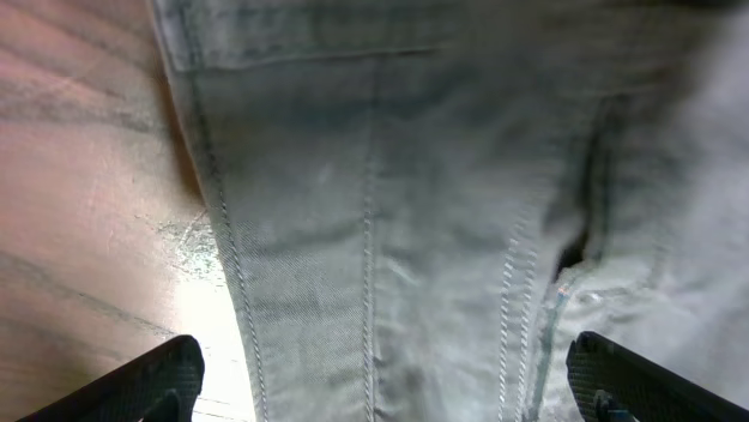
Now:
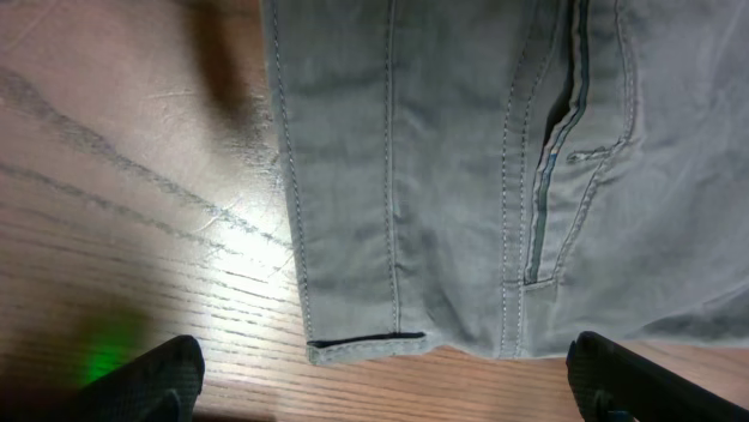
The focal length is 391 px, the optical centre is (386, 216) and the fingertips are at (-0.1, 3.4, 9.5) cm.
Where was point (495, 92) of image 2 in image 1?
[498, 232]
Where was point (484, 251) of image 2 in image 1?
[478, 392]
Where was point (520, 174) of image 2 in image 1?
[523, 312]
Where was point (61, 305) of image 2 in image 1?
out of view
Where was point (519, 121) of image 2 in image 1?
[524, 258]
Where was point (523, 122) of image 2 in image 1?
[528, 259]
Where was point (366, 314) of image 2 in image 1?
out of view
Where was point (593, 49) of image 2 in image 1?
[617, 199]
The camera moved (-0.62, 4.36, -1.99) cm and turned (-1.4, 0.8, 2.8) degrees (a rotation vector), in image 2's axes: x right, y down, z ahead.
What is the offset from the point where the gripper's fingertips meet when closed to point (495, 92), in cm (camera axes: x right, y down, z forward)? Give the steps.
Same point in image 1: (498, 232)
Lens distortion: small
Corrected for the turn = (498, 232) rotated by (1.4, -0.8, -2.8) degrees = (492, 217)
Disparity in y = 217 - 92 = 125 px
Pixels from centre = 217 - 216 = 1 px
Depth = (focal length * move down - pixels from centre * move ahead) / disparity = (391 * 4.36 - 1 * (-1.99)) / 125 = (1704.76 - (-1.99)) / 125 = 1706.75 / 125 = 13.7 cm
Right of the camera = (x - centre x) * depth / focal length = (495 - 386) * 13.7 / 391 = 3.8 cm
Down from the camera = (y - centre y) * depth / focal length = (92 - 216) * 13.7 / 391 = -4.3 cm
Offset = (right, down, depth) - fingertips = (3.8, -4.3, 13.7) - (-0.1, 3.4, 9.5) = (3.9, -7.7, 4.2) cm
Is that point where the fingertips would close? no
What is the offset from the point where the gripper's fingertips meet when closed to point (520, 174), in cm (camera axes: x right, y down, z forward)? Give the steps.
Same point in image 1: (523, 312)
Lens distortion: small
Corrected for the turn = (523, 312) rotated by (1.4, -0.8, -2.8) degrees = (520, 295)
Disparity in y = 295 - 174 = 121 px
Pixels from centre = 295 - 216 = 79 px
Depth = (focal length * move down - pixels from centre * move ahead) / disparity = (391 * 4.36 - 79 * (-1.99)) / 121 = (1704.76 - (-157.21)) / 121 = 1861.97 / 121 = 15.4 cm
Right of the camera = (x - centre x) * depth / focal length = (520 - 386) * 15.4 / 391 = 5.3 cm
Down from the camera = (y - centre y) * depth / focal length = (174 - 216) * 15.4 / 391 = -1.7 cm
Offset = (right, down, depth) - fingertips = (5.3, -1.7, 15.4) - (-0.1, 3.4, 9.5) = (5.4, -5.1, 5.9) cm
Is that point where the fingertips would close? no
